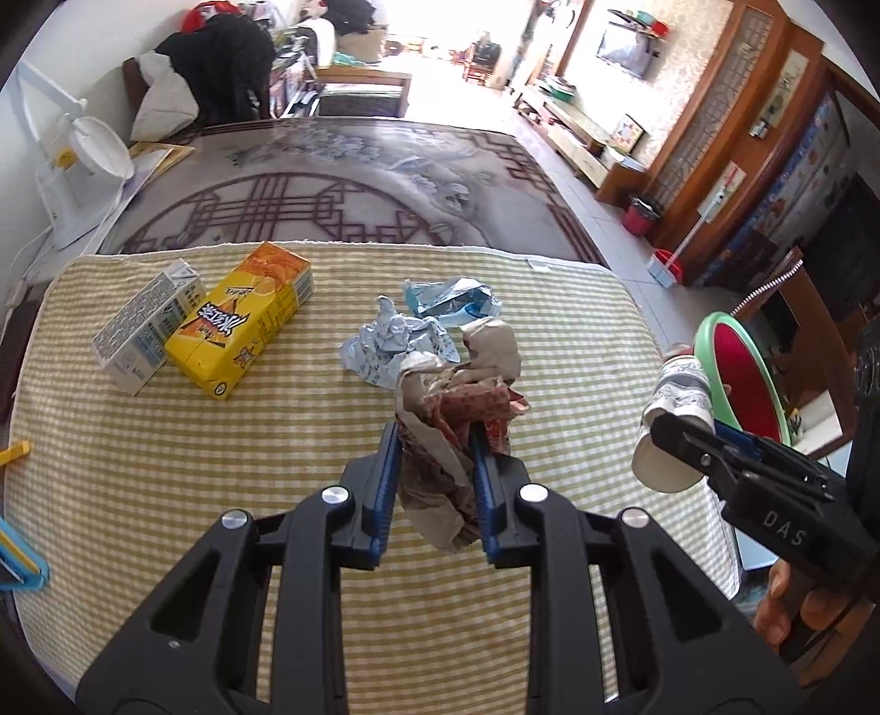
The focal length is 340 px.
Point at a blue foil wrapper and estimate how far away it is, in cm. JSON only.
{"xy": [451, 300], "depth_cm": 27.8}
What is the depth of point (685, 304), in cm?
179.6
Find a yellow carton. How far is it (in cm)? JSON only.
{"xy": [248, 319], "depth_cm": 21.9}
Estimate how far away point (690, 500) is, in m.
0.25
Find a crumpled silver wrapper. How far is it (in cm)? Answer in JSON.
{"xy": [391, 341], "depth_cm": 23.0}
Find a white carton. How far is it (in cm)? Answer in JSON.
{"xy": [146, 330], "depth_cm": 18.4}
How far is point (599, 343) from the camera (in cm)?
33.2
